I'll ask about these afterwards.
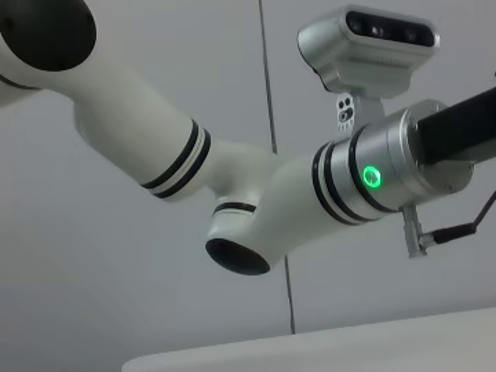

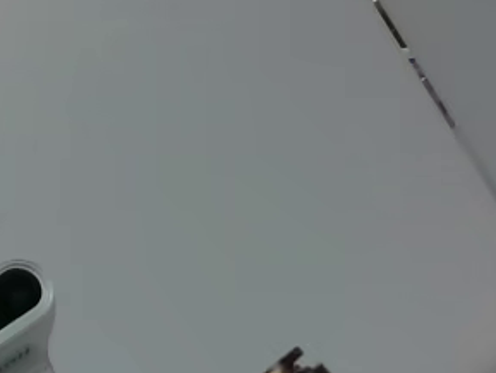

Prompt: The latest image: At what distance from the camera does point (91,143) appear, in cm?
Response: 79.1

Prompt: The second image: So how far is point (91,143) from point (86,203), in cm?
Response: 4.6

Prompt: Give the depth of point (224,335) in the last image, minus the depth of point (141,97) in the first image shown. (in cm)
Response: 24.1

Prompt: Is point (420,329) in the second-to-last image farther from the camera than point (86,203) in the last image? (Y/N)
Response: Y

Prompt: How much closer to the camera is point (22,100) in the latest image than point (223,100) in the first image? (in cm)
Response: 14.7

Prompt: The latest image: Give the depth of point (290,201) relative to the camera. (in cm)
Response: 83.7

